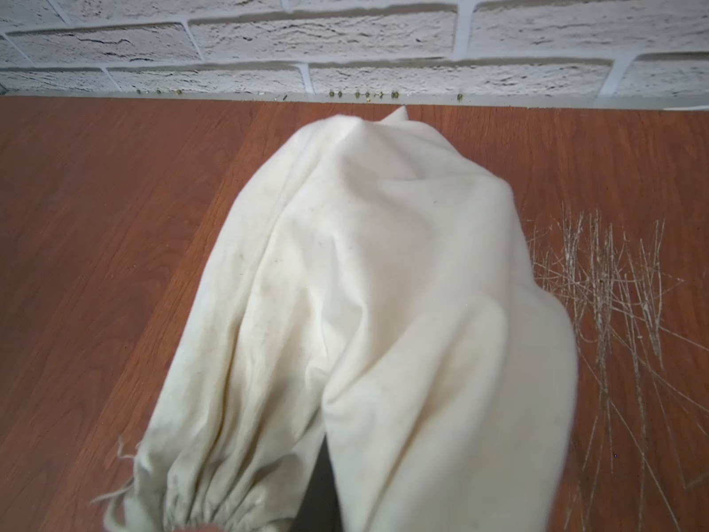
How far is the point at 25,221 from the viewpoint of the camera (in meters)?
0.325

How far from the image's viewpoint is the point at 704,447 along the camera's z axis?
15.4cm

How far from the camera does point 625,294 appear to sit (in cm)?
19.2

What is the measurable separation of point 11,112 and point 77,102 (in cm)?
12.2

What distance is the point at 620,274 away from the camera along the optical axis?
0.198 m

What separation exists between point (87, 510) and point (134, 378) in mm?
73

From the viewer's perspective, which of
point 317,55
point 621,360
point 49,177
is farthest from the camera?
point 49,177

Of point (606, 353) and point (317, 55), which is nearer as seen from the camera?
point (606, 353)

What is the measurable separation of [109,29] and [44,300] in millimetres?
323

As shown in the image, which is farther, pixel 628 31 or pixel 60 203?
pixel 60 203

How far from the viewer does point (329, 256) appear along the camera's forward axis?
8.9 centimetres

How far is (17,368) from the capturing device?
24.2 cm

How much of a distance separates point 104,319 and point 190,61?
31.3 cm

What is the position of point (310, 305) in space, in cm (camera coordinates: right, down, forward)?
(-1.4, 1.1, 9.3)

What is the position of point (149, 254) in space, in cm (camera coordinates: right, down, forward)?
(-18.9, -1.0, 27.4)

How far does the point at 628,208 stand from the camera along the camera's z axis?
0.218m

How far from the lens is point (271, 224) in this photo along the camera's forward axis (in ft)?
0.323

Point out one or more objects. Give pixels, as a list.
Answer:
- soil bag (381,276)
